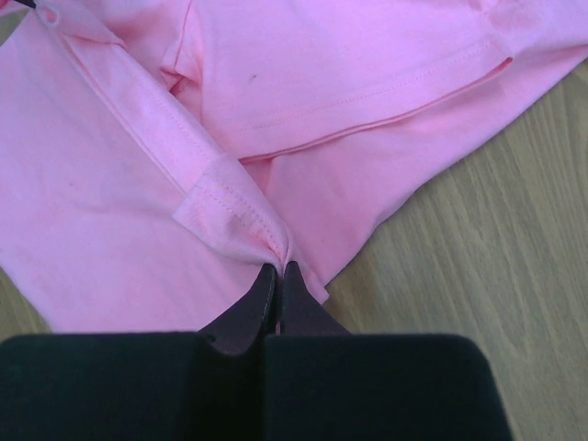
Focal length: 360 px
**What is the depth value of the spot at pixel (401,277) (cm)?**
20.9 cm

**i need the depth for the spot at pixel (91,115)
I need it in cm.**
22.2 cm

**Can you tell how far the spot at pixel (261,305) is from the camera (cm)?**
9.9 cm

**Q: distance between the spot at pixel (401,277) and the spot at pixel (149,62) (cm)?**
19.8 cm

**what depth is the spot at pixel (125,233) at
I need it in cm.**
22.3 cm

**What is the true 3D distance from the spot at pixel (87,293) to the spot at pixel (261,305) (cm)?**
17.7 cm

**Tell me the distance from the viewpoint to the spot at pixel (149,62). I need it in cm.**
21.8 cm

